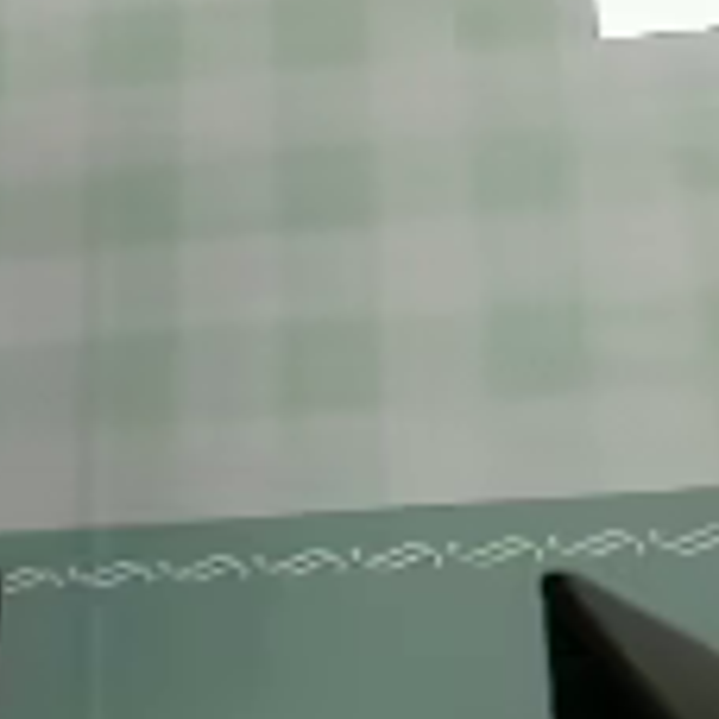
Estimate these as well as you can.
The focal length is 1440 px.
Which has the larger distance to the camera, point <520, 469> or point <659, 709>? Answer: Point <520, 469>.
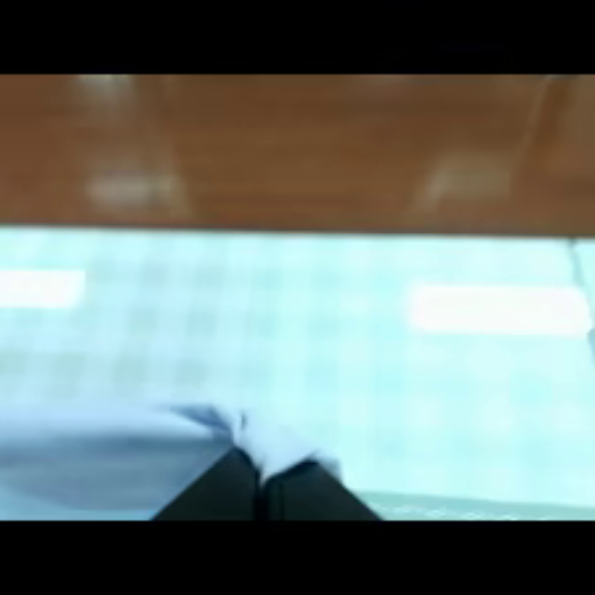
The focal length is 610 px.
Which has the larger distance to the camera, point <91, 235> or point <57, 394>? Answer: Point <91, 235>.
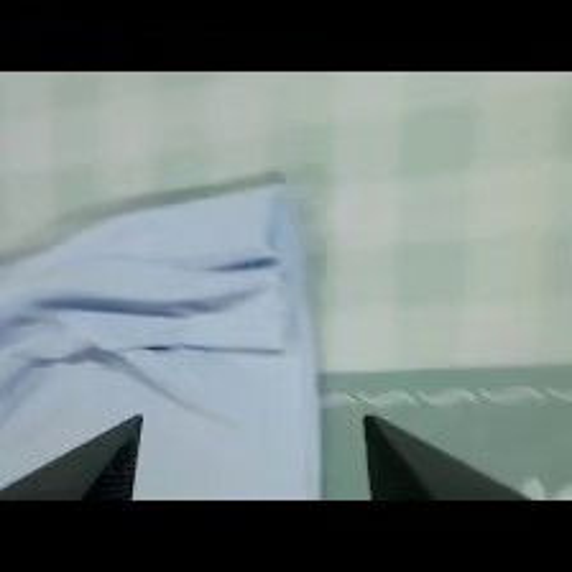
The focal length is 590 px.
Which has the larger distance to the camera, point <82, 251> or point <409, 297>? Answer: Point <82, 251>.
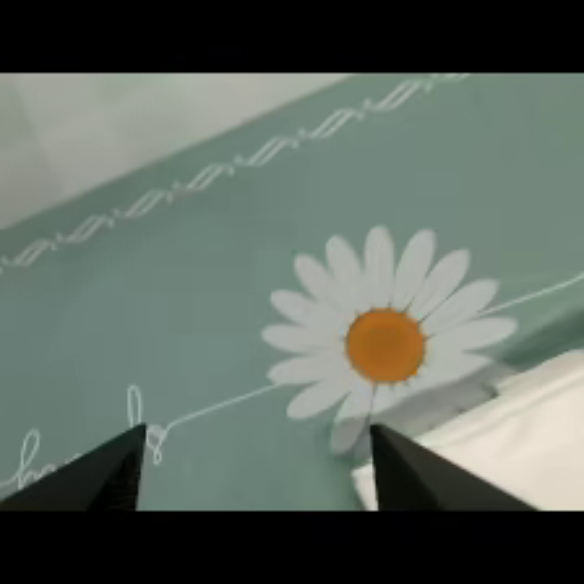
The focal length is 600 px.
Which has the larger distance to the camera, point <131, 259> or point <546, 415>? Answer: Point <131, 259>.
